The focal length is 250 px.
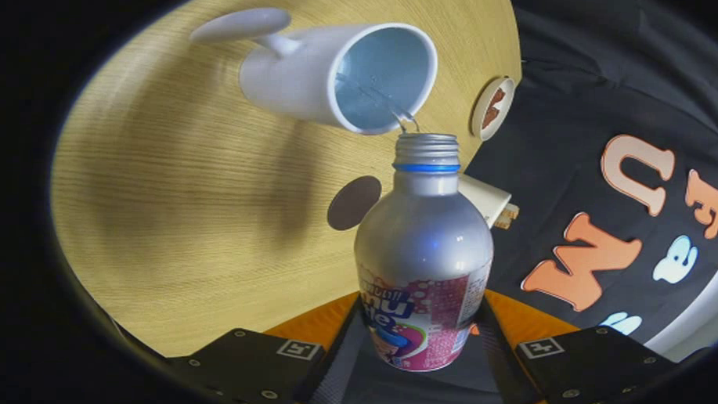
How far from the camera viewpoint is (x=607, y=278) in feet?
1.387

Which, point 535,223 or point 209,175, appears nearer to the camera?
point 209,175

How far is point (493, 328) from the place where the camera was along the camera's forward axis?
0.280ft

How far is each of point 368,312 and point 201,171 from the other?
0.141 metres

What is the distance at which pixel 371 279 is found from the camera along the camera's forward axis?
4.22 inches

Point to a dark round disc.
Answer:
(354, 202)

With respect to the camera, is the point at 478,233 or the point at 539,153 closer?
the point at 478,233

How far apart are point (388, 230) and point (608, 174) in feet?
2.422

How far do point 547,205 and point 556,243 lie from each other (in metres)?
0.126

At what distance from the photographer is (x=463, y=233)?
0.308 ft

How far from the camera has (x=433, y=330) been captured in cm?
10.4

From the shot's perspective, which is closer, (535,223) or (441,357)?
(441,357)

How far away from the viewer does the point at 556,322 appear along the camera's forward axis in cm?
7.2

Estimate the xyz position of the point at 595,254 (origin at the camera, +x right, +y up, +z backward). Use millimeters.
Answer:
(641, -181, -450)

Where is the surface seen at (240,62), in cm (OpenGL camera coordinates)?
(-7.7, 9.2, -11.4)

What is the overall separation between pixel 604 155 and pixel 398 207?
73.9cm

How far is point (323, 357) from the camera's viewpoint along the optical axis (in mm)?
75

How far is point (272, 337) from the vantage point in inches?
3.20
